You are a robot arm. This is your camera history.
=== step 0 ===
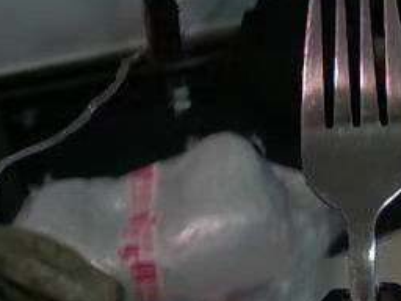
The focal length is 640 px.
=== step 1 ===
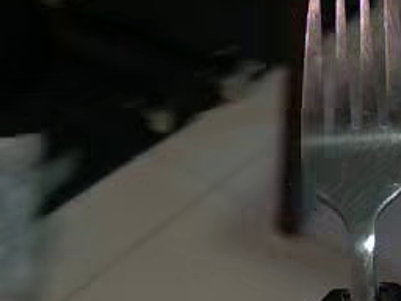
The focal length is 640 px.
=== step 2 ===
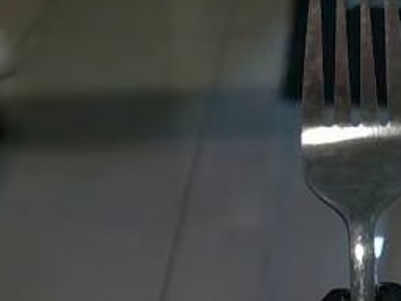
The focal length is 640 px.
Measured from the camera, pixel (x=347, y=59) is 14 centimeters away.
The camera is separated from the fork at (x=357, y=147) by 12 centimeters.
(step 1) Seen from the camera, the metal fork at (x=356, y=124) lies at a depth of 12 centimeters.
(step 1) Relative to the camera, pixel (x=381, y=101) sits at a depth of 12 centimeters.
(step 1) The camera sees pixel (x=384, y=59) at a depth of 13 centimeters.
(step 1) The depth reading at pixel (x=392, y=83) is 12 centimeters.
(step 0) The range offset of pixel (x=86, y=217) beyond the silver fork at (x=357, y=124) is 89 centimeters.
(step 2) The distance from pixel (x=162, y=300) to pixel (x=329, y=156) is 92 centimeters.
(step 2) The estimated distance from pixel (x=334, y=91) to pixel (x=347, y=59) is 1 centimeter.
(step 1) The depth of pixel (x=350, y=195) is 11 centimeters.
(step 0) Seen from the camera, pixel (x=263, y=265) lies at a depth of 94 centimeters.
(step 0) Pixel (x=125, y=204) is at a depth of 102 centimeters.
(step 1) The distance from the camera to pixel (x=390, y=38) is 13 centimeters.
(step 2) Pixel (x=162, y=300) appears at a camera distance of 101 centimeters.
